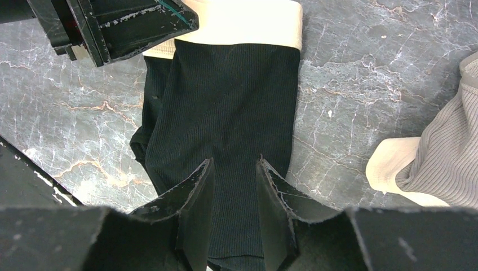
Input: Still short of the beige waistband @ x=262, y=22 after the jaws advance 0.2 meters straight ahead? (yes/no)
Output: no
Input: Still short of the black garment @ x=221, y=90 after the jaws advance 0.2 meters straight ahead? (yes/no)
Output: no
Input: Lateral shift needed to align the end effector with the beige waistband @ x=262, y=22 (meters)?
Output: right: 0.022 meters
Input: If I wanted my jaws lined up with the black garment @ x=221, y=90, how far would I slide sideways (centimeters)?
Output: left: 1.3 centimeters
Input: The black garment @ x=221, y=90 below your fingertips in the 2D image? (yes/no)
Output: no
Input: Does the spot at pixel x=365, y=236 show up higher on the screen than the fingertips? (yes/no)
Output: no
